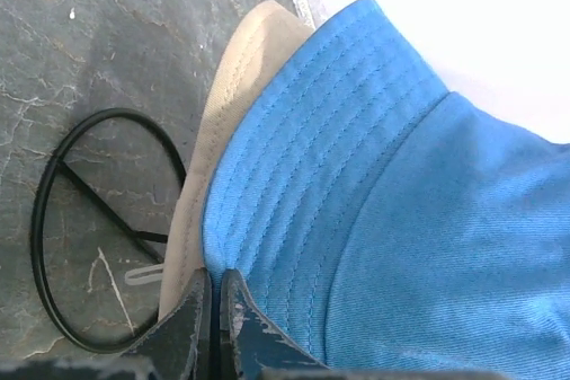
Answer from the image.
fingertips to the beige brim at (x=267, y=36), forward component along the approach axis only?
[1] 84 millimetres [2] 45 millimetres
1
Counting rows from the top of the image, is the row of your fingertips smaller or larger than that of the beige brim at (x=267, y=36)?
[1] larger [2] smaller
1
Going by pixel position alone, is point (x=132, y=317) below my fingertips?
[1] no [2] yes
2
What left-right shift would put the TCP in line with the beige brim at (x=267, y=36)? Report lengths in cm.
2.0 centimetres to the right
